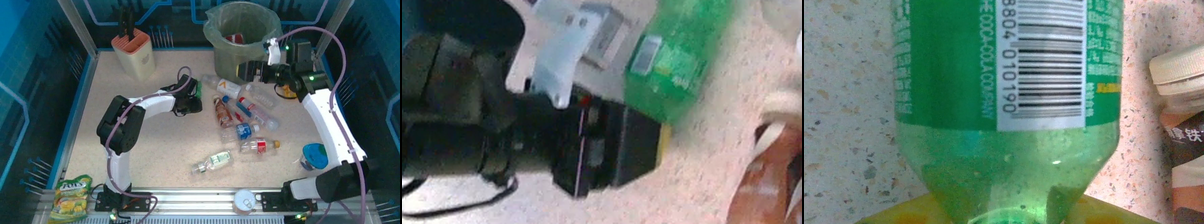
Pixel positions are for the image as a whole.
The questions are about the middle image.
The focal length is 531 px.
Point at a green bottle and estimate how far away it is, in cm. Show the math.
Position in the image: (678, 49)
Opposite edges: (646, 29), (713, 58)
Size in the image = √((713 - 646)² + (58 - 29)²) = 73 px
Actual size ≈ 5.9 cm
Distance from the camera = focal length · actual size / size in the image = 531 · 5.9 / 73 = 42.9 cm
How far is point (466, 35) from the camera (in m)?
0.271
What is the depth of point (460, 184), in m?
0.553
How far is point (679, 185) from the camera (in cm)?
42.0
